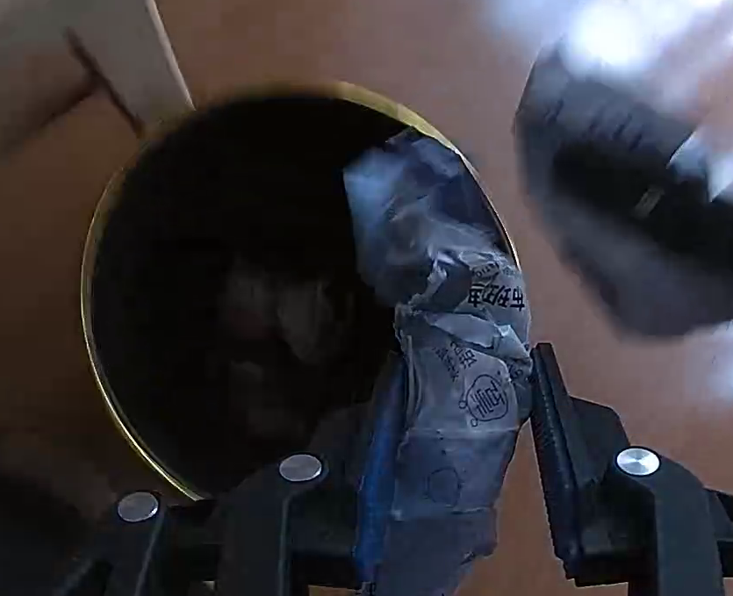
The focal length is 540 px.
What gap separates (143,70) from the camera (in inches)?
8.69

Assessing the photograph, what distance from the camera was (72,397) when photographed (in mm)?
445

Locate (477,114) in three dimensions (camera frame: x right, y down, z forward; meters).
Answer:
(0.151, -0.256, 0.713)

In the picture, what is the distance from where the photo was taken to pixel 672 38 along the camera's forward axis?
100.2 cm

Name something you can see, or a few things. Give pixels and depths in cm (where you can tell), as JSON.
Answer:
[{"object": "round black trash bin", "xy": [179, 224]}, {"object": "crumpled blue-and-silver wrapper", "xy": [447, 329], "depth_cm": 11.5}]

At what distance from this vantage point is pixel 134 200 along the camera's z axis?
0.27m

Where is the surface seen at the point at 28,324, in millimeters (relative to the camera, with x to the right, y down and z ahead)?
(-328, 35, 446)

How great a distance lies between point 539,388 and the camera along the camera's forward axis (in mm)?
104

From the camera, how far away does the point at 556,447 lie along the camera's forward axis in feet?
0.28

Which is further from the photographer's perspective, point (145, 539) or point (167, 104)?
point (167, 104)

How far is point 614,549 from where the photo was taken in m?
0.06

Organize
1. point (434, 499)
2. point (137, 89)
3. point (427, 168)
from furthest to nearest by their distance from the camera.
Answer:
point (137, 89), point (427, 168), point (434, 499)

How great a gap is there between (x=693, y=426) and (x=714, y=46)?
1.01 metres

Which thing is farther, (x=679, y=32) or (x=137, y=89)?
(x=679, y=32)

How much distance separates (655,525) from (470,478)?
4.7 cm

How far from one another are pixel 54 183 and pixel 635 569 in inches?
22.31

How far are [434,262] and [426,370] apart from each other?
24 mm

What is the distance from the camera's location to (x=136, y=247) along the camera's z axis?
284 mm
